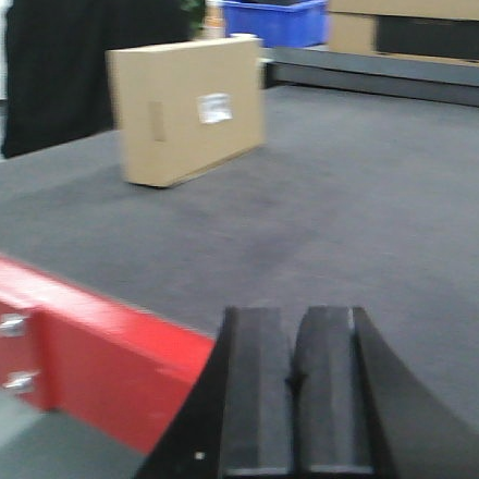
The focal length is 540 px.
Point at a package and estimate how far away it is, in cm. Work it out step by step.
Position in the image: (186, 98)
Edges: (183, 43), (197, 174)
Size in the image = √((197 − 183)² + (174 − 43)²) = 132 px
Physical size ≈ 15.2 cm
Distance = focal length × physical size / size in the image = 540 × 15.2 / 132 = 62.2 cm
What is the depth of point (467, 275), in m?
0.460
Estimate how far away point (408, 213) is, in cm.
57.6
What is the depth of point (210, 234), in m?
0.505
